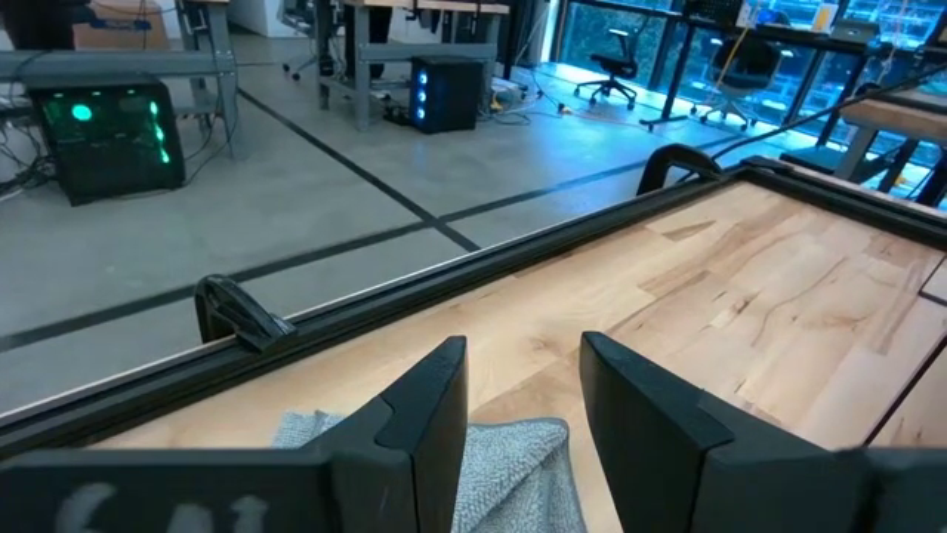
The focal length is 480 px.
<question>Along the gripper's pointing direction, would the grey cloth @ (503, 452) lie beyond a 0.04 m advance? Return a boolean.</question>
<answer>true</answer>
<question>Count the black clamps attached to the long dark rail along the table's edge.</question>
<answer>Two clamps</answer>
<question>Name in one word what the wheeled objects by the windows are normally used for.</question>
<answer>Sitting</answer>
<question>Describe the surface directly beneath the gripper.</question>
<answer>It is a light wooden tabletop with a visible grain.</answer>
